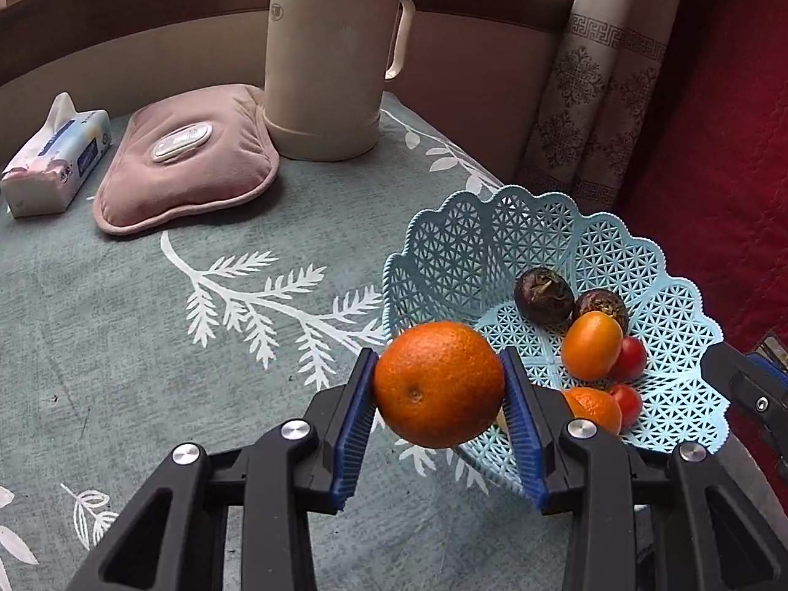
- Tell me how wide the orange at (x=440, y=375) is. Use a full sentence.
- Width-wise, the orange at (x=440, y=375) comes in at 37mm.
- Distance between the dark brown fruit at (x=542, y=297) and the cream jug at (x=334, y=6) please
Use a full sentence.
- Taking depth into account, the dark brown fruit at (x=542, y=297) and the cream jug at (x=334, y=6) are 278mm apart.
- what is distance of the cream jug at (x=334, y=6) to the camera
Use a full sentence.
- The camera is separated from the cream jug at (x=334, y=6) by 252mm.
- How far is the dark brown fruit at (x=542, y=297) from where the picture was taken? Use a full sentence.
- The dark brown fruit at (x=542, y=297) appears at a camera distance of 231mm.
